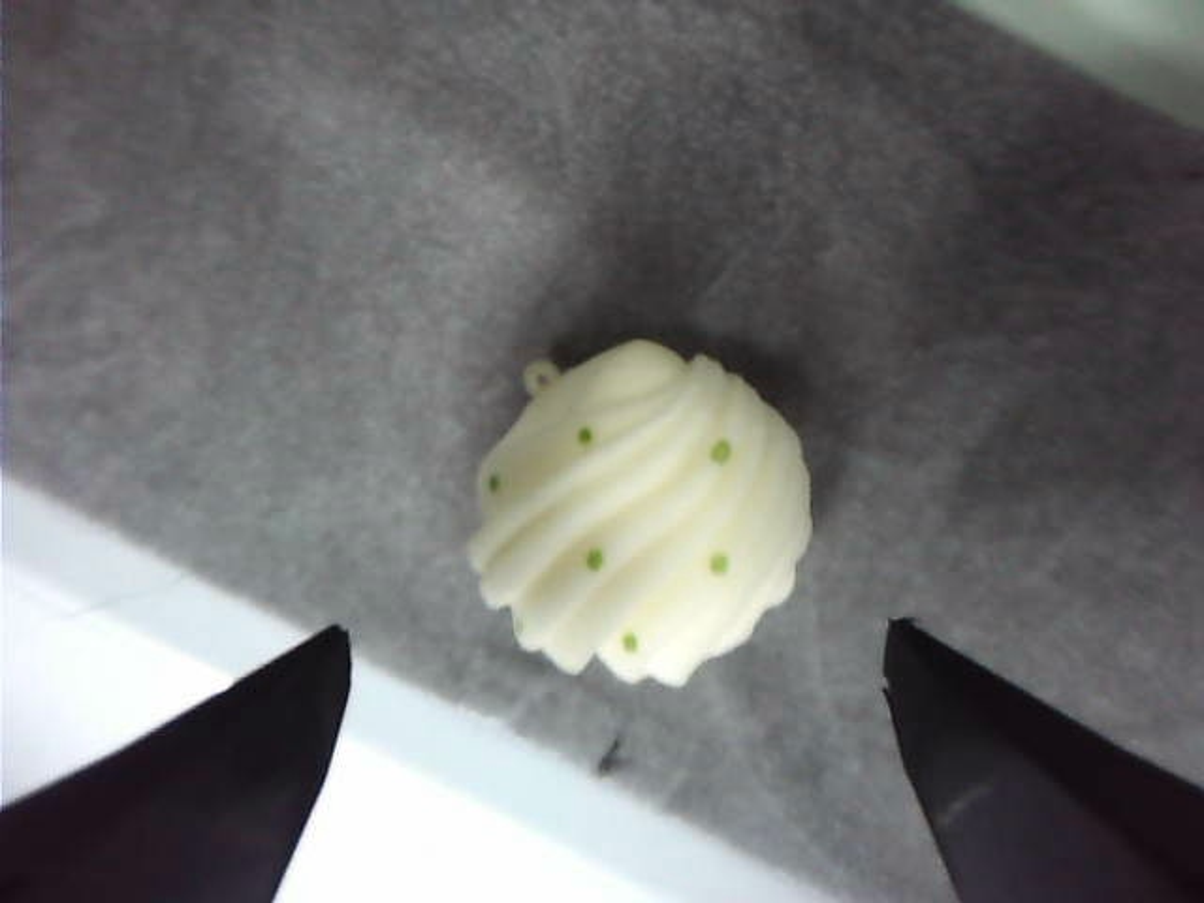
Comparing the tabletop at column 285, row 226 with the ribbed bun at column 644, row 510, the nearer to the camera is the ribbed bun.
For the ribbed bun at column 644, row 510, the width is 5.5 cm.
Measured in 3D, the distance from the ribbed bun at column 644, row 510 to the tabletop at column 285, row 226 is 8.2 cm.
